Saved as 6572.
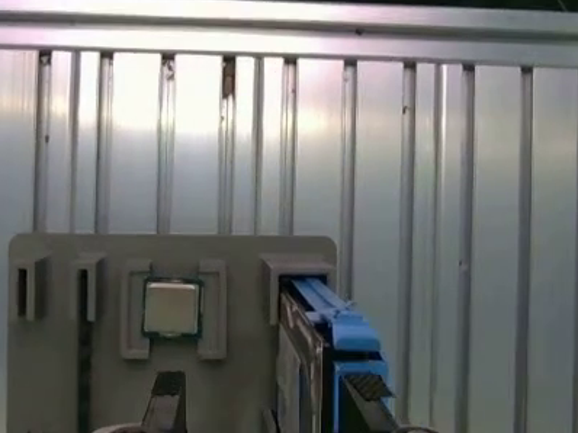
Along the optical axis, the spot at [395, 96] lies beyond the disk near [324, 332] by 148 millimeters.
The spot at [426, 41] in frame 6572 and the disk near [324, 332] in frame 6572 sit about 232 millimeters from each other.
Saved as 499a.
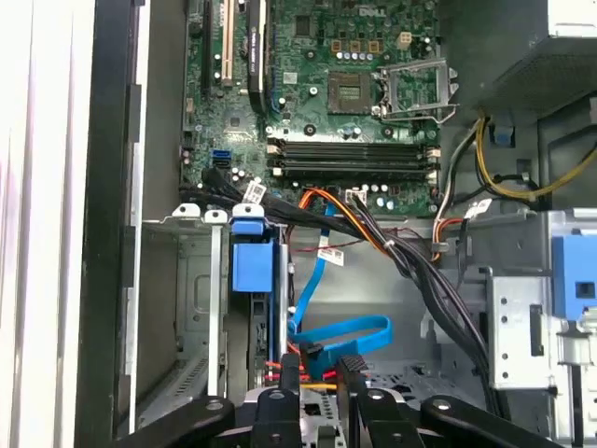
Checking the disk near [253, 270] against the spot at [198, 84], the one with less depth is the disk near [253, 270].
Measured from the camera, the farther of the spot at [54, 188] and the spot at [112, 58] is the spot at [54, 188].
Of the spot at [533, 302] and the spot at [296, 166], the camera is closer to the spot at [533, 302].
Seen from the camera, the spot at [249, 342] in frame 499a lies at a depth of 206 millimeters.
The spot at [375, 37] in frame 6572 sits 381 millimeters from the camera.
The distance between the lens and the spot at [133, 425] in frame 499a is 184 millimeters.
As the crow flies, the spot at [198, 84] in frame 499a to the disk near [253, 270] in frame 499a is 230 millimeters.
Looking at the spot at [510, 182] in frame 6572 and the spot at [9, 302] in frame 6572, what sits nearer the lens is the spot at [9, 302] in frame 6572.
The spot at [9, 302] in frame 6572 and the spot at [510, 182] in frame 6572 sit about 329 millimeters from each other.
